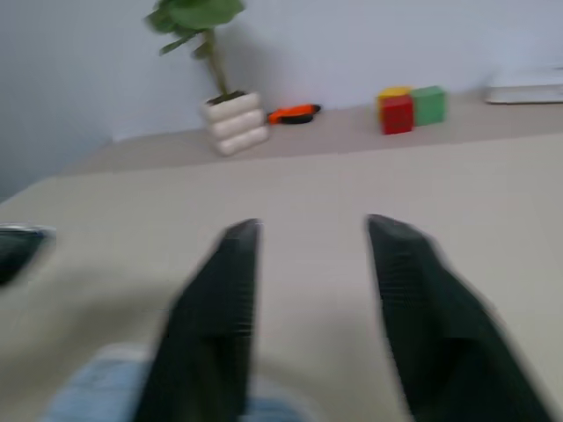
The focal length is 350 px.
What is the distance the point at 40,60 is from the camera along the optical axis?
78.9 centimetres

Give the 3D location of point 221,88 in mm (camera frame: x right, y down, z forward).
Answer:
(-87, -194, 546)

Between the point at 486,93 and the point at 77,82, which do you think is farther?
the point at 77,82

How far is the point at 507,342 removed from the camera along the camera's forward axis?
6.2cm

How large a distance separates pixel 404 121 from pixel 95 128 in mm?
717

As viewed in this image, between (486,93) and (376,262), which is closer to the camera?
(376,262)

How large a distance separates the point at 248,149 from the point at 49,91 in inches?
23.19

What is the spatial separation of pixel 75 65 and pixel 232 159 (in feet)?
1.703

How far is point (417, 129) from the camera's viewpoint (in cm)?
45.3

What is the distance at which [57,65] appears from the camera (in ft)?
2.571

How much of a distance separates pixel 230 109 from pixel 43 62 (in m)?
0.567

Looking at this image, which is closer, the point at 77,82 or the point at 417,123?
the point at 417,123

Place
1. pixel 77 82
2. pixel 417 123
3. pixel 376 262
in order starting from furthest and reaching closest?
pixel 77 82 → pixel 417 123 → pixel 376 262

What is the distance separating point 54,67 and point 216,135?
0.530 metres

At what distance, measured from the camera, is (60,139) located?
87.5 cm

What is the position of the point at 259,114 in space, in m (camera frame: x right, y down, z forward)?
(-0.027, -0.153, 0.547)

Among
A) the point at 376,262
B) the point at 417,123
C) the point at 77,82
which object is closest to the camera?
the point at 376,262

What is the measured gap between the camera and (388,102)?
0.454 m

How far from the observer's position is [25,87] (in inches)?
32.64

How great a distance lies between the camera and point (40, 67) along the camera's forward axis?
0.795 meters

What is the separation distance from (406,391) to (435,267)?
2.9 cm

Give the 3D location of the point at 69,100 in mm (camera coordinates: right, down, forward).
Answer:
(-490, -264, 816)

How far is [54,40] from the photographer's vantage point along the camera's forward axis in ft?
2.499
